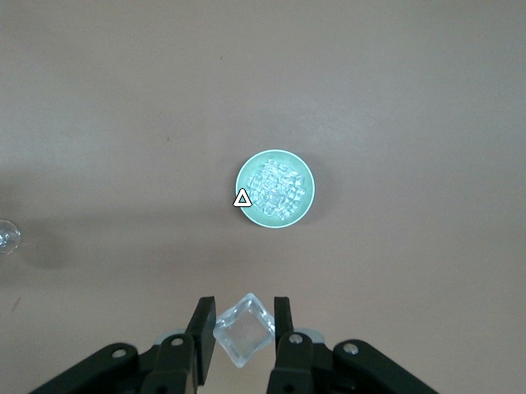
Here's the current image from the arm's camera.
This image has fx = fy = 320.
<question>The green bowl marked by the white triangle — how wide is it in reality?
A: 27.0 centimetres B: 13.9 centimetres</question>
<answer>B: 13.9 centimetres</answer>
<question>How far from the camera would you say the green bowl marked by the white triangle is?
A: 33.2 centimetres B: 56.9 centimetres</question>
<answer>B: 56.9 centimetres</answer>
